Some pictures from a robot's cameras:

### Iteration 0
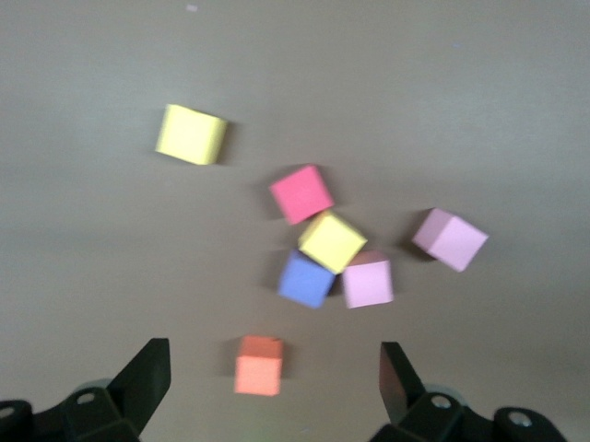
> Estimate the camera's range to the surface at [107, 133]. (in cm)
The depth is 50.7 centimetres.

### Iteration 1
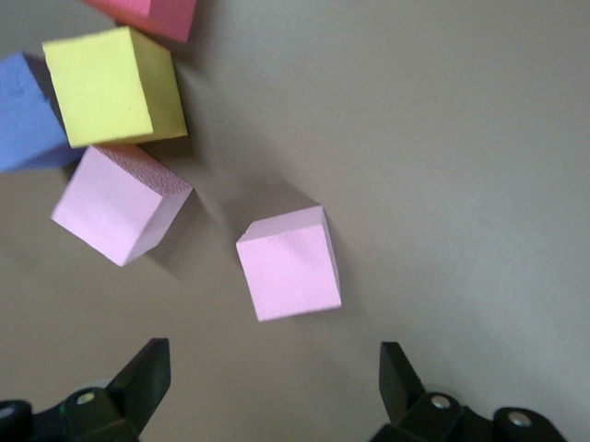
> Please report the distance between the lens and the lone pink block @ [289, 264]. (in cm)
Its depth is about 23.6 centimetres.

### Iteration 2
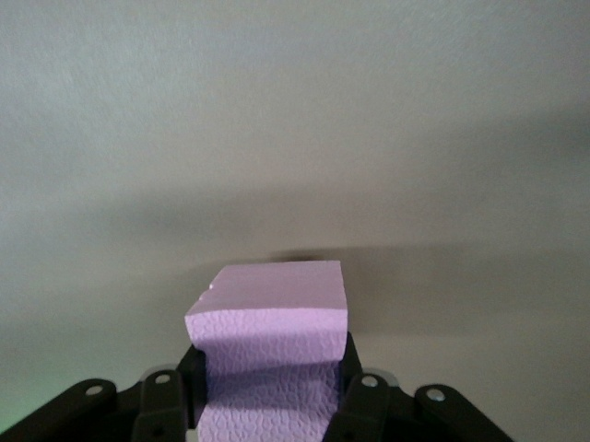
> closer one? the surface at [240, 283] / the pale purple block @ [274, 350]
The pale purple block @ [274, 350] is nearer the lens.
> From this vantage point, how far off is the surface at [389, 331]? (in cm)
That's 22.8 centimetres.
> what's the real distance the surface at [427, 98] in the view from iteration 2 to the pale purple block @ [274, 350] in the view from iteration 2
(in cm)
About 14.3 centimetres apart.

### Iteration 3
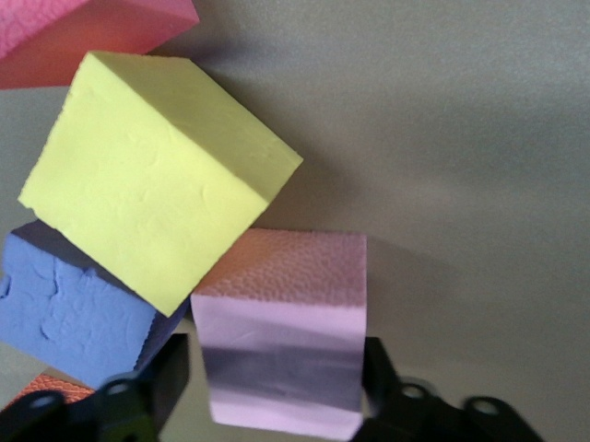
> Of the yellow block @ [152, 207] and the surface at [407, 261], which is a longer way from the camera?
The surface at [407, 261].
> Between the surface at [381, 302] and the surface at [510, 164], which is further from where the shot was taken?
The surface at [381, 302] is deeper.
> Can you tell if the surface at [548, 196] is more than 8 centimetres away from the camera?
Yes.
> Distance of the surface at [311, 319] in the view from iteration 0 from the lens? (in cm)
I'd estimate 58.0 centimetres.
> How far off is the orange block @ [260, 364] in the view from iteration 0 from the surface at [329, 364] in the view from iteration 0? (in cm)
~13.1 centimetres
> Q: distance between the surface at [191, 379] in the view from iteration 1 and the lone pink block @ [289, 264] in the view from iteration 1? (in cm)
Straight line: 18.8 centimetres.
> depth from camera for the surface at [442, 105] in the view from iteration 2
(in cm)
Close to 18.1 centimetres.
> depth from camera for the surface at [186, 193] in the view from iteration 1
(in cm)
Somewhere near 29.1 centimetres.
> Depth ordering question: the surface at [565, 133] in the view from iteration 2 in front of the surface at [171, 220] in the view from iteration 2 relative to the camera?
Yes.
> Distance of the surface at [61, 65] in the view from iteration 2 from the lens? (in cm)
Around 19.6 centimetres.
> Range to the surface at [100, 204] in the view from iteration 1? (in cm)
24.4 centimetres, roughly.
